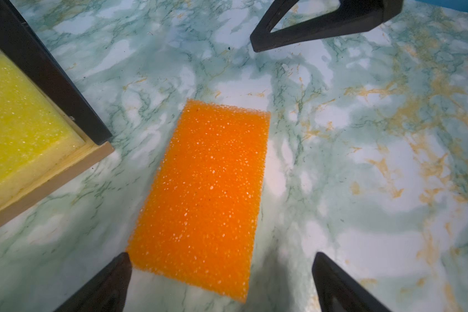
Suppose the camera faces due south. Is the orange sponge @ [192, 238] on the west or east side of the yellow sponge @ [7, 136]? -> West
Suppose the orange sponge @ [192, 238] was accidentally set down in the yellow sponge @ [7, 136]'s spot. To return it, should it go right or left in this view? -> Right
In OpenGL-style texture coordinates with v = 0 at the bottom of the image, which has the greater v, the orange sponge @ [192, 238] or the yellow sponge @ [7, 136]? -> The yellow sponge
